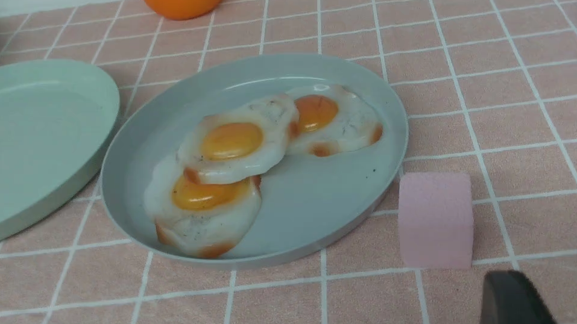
Quick one: is the pink block under 7.1 centimeters wide? Write 1 for yes and 0 for no.
1

Let me know the depth of the pink block. Round it.
26 centimeters

